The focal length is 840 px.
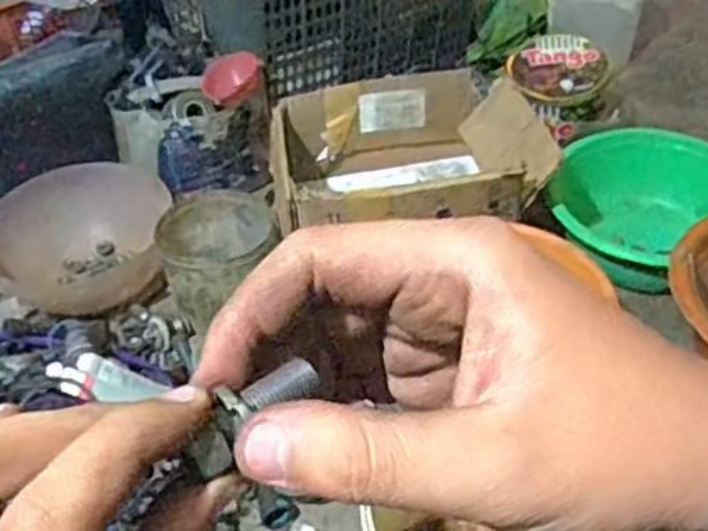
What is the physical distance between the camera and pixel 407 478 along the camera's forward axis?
0.628 ft

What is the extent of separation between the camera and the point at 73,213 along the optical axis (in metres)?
1.162

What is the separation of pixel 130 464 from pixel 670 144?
1052 mm

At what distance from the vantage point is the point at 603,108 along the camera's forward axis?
115.0 centimetres

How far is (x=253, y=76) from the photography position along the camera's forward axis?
1135mm

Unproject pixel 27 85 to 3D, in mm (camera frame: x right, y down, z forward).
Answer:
(-428, -235, 1113)

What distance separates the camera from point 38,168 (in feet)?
3.729

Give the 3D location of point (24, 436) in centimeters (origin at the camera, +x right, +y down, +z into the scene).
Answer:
(-7.3, 3.8, 18.9)

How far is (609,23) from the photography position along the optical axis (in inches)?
54.59

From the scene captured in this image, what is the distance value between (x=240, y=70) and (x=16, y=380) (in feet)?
1.624

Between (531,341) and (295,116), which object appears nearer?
(531,341)

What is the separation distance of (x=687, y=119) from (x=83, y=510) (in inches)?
51.52

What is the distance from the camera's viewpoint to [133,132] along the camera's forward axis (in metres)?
1.103

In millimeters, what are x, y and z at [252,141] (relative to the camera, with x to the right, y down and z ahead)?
(-142, -172, 1180)

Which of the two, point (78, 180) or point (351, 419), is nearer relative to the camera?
point (351, 419)

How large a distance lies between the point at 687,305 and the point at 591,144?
0.356 m

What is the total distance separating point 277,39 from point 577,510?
1.107 m

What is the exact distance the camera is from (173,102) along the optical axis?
3.643ft

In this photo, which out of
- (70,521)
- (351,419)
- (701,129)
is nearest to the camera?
(70,521)

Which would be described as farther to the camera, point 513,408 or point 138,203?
point 138,203

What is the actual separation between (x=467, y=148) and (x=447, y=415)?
3.135ft

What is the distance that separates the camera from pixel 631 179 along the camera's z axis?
114.1cm

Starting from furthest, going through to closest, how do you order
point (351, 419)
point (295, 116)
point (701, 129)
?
point (701, 129), point (295, 116), point (351, 419)
